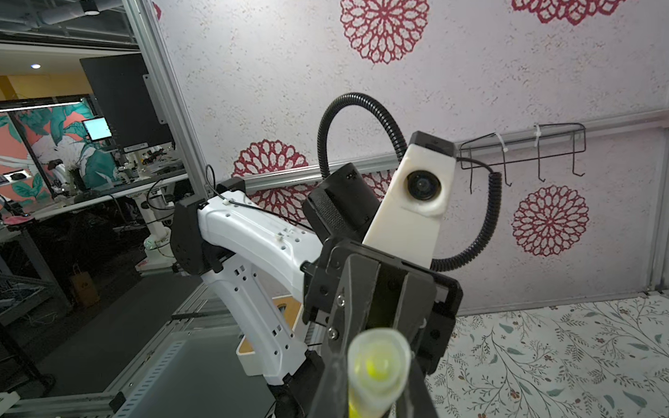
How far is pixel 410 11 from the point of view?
577mm

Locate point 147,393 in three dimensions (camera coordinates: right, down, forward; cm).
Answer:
(-40.9, 38.5, 77.1)

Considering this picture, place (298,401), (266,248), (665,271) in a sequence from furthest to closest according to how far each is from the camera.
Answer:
(665,271)
(298,401)
(266,248)

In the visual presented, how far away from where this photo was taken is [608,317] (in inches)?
23.37

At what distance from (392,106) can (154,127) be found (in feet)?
2.028

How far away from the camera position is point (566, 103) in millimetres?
576

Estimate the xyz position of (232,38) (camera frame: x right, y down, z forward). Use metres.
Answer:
(-0.203, -0.329, 0.661)

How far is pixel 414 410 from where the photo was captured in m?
0.068

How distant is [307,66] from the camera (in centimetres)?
65.2

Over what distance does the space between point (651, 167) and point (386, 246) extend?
74.4cm

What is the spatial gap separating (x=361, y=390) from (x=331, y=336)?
126mm

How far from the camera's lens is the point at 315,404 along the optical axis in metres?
0.072

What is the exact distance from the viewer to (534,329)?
24.54 inches

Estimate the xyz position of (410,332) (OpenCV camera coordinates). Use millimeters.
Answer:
(46, 68, 181)

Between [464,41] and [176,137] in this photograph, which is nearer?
[464,41]

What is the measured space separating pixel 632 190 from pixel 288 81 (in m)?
0.784

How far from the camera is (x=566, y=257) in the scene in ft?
2.270

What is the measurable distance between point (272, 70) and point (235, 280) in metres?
0.413

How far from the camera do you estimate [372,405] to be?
0.239ft

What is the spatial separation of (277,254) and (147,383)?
2.128 ft

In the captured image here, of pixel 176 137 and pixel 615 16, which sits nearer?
pixel 615 16

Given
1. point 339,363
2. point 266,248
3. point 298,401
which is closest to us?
point 339,363

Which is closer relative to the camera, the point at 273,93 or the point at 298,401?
the point at 298,401
